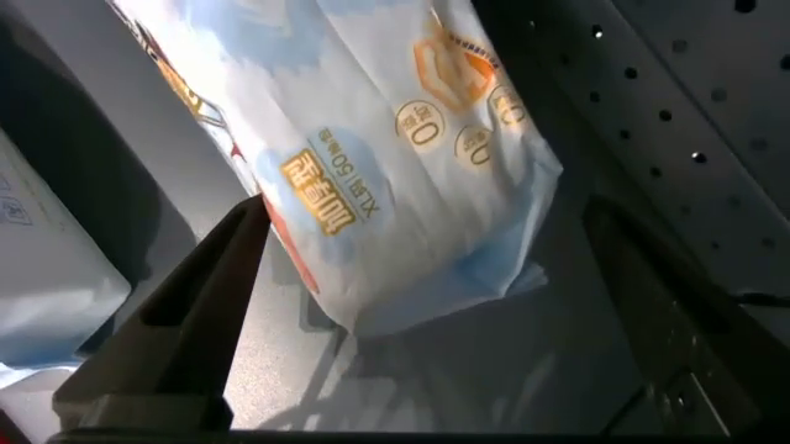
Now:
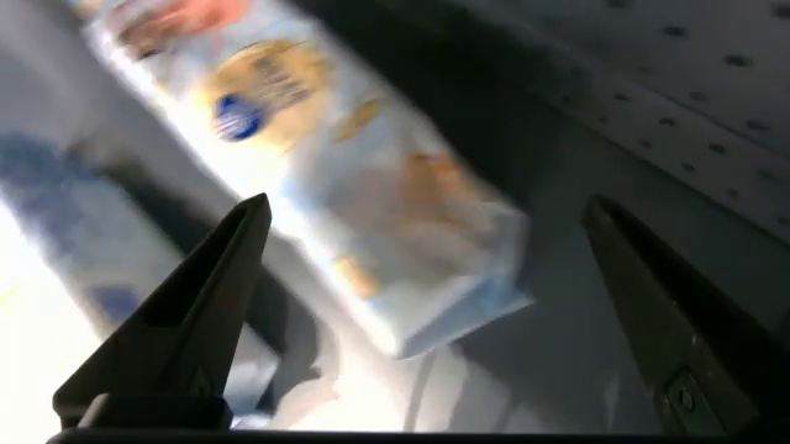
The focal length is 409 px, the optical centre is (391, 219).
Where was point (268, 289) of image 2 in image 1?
[132, 189]
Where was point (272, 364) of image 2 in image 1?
[120, 295]
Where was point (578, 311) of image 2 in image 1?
[514, 295]
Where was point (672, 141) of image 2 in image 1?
[656, 138]
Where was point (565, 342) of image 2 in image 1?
[493, 326]
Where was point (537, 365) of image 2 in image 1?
[459, 346]
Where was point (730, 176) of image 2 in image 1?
[693, 191]
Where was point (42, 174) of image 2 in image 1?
out of view
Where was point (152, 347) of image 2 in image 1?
on the gripper
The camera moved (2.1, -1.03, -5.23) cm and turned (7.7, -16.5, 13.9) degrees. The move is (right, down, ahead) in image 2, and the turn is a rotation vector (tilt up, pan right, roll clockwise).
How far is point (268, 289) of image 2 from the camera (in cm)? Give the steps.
Match in image 1: (132, 189)
Lens distortion: small
Corrected for the turn = (132, 189) rotated by (-7.7, 16.5, -13.9) degrees = (279, 287)
Disparity in x = 279 - 268 = 11 px
Pixels from centre = 279 - 391 = -112 px
Depth = (focal length · move right - pixels from centre · move ahead) / disparity = (409 · 2.1 - (-112) · (-5.23)) / 11 = (858.9 - 585.76) / 11 = 273.14 / 11 = 24.8 cm
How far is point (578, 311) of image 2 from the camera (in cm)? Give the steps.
Match in image 1: (514, 295)
Lens distortion: small
Corrected for the turn = (514, 295) rotated by (-7.7, 16.5, -13.9) degrees = (691, 316)
Disparity in x = 691 - 578 = 113 px
Pixels from centre = 691 - 391 = 300 px
Depth = (focal length · move right - pixels from centre · move ahead) / disparity = (409 · 2.1 - 300 · (-5.23)) / 113 = (858.9 - (-1569)) / 113 = 2427.9 / 113 = 21.5 cm
